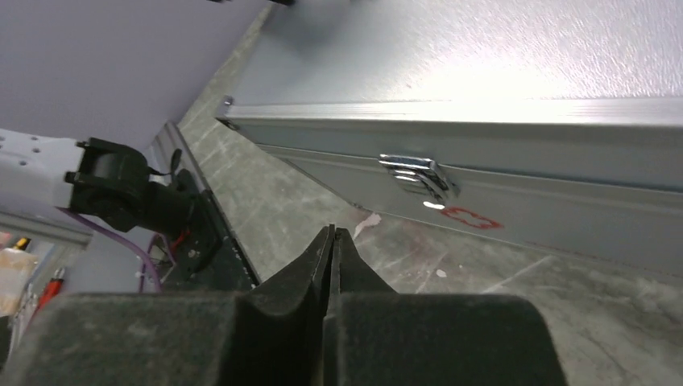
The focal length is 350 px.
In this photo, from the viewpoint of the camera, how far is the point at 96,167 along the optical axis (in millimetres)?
382

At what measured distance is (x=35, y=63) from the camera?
21.33 inches

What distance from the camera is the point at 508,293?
22.8 cm

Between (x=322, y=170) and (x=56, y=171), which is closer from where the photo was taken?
(x=322, y=170)

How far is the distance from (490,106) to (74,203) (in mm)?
435

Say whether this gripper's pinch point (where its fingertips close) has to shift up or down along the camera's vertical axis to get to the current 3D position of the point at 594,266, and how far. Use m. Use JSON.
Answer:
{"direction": "down", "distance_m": 0.026}

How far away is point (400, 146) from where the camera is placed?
5.71 inches

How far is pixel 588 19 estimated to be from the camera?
9.8cm

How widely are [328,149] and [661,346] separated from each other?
0.656ft

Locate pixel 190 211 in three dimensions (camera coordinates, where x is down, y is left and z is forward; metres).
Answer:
(0.027, 0.216, 0.479)

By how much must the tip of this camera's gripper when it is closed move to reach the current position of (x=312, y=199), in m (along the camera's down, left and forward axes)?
(-0.011, 0.032, 0.222)

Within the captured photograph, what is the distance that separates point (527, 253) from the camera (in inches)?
9.07

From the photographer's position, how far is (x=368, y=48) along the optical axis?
15.2 centimetres

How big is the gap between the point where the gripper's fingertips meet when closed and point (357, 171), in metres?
0.067

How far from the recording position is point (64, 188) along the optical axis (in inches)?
14.29

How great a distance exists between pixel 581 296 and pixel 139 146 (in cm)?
74.9

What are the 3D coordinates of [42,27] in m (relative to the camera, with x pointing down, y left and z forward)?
(-0.249, 0.465, 0.526)

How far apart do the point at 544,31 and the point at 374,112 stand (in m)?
0.060

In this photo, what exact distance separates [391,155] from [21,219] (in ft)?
2.523

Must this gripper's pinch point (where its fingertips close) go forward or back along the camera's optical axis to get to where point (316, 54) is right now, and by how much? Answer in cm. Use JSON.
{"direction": "forward", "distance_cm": 2.6}

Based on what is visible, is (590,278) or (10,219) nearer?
(590,278)

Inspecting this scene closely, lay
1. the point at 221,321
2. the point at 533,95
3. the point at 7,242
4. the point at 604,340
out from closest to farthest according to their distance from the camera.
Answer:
the point at 221,321, the point at 533,95, the point at 604,340, the point at 7,242

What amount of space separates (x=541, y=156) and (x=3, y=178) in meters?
0.472

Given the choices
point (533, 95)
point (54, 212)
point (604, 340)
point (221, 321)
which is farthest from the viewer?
point (54, 212)

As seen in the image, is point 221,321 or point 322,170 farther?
point 322,170

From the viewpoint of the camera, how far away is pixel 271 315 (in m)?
0.041

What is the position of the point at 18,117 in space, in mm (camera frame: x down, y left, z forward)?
(-120, 537, 565)
